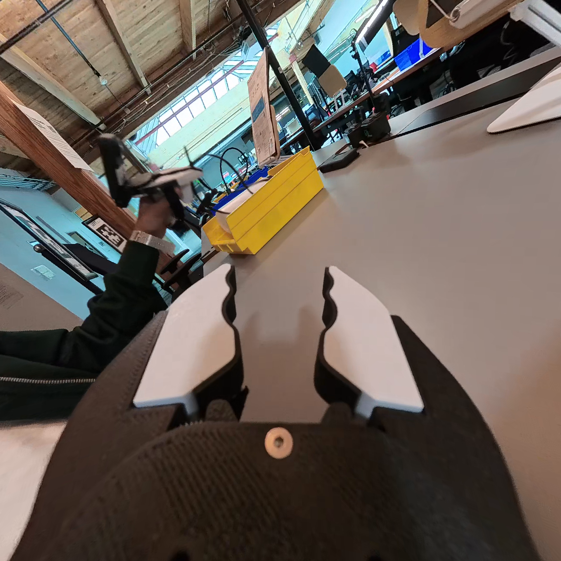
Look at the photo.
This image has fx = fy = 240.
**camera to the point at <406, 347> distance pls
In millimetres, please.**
79 mm

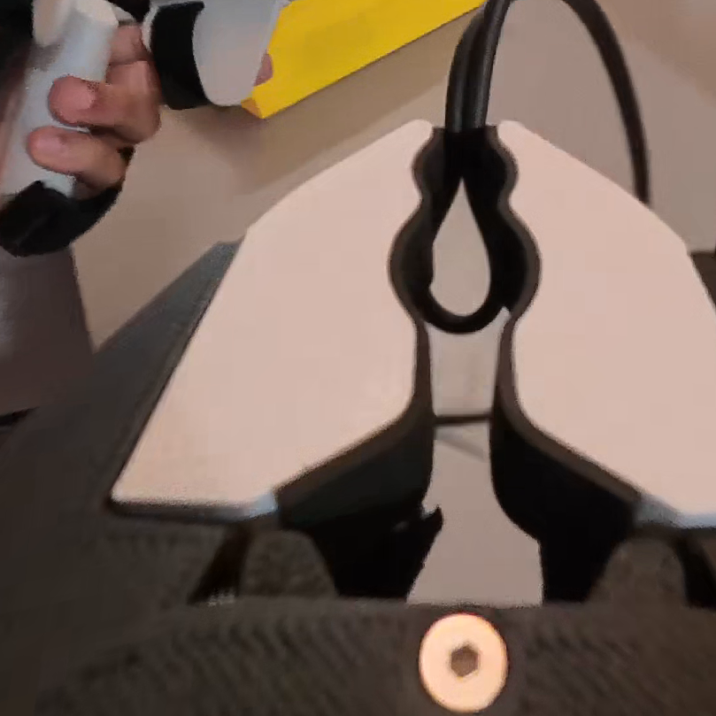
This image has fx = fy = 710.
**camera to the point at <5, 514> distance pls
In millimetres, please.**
75 mm

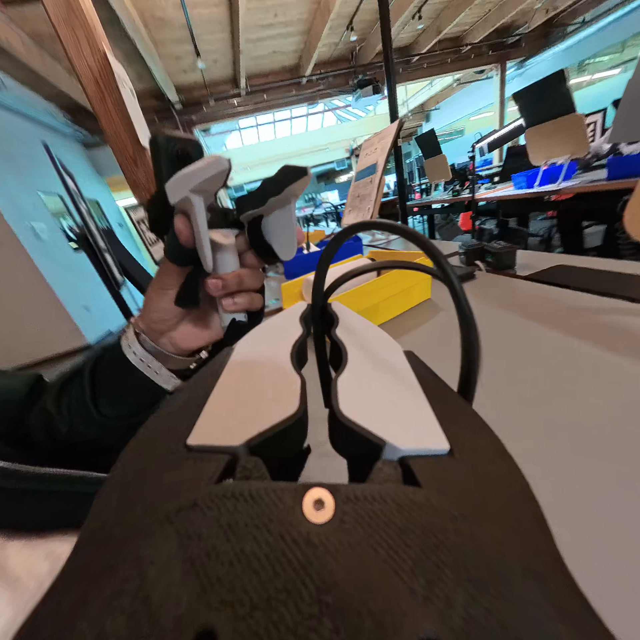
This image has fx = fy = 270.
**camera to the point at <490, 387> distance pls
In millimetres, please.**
332 mm

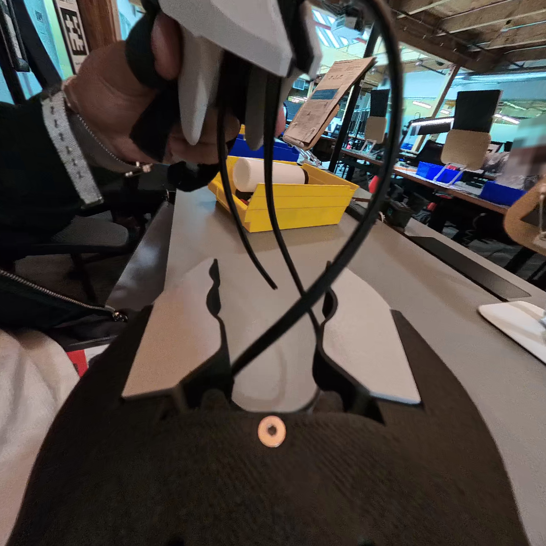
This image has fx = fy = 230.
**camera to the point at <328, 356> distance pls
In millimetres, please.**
72 mm

